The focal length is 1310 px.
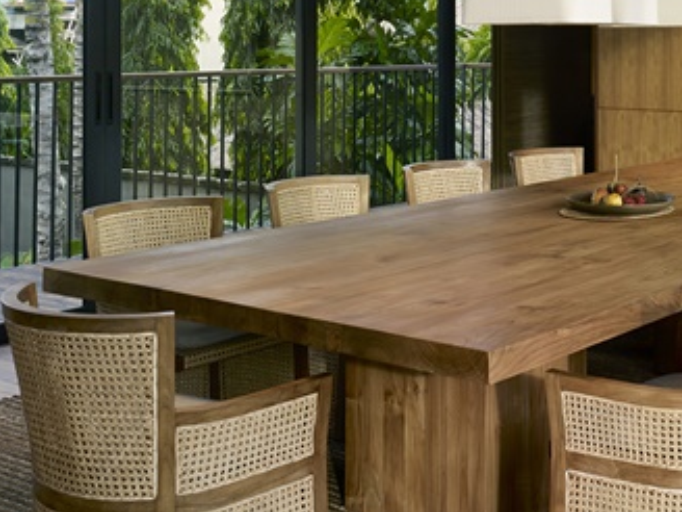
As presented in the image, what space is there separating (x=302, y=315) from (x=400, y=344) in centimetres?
24

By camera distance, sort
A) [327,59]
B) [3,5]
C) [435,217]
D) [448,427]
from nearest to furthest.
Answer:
[448,427] → [435,217] → [3,5] → [327,59]

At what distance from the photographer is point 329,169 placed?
22.8 feet

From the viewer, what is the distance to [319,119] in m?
6.78

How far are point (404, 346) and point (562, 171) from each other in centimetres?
324

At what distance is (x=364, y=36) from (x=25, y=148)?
2.33 metres

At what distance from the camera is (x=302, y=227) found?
149 inches

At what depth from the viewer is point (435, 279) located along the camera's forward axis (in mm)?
2995

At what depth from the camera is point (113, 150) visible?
18.2ft

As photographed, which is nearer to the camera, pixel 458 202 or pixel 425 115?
pixel 458 202

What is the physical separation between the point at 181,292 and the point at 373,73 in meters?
4.52

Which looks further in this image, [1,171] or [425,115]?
[425,115]

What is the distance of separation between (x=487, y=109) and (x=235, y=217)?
2.19 meters

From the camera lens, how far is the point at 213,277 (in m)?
2.95

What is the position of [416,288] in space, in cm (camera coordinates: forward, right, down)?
(289, 16, 7)

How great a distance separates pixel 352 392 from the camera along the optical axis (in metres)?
3.55

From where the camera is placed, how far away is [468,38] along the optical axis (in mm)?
7826

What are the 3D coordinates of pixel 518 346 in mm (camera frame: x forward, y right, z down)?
(2413, 319, 160)

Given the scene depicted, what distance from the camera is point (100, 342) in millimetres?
2357

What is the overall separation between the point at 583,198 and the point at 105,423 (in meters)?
2.28

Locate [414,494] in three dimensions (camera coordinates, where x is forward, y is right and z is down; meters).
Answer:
(3.52, 0.19, 0.62)

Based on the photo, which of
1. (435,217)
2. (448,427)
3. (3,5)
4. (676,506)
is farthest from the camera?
(3,5)

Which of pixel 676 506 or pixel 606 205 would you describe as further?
pixel 606 205
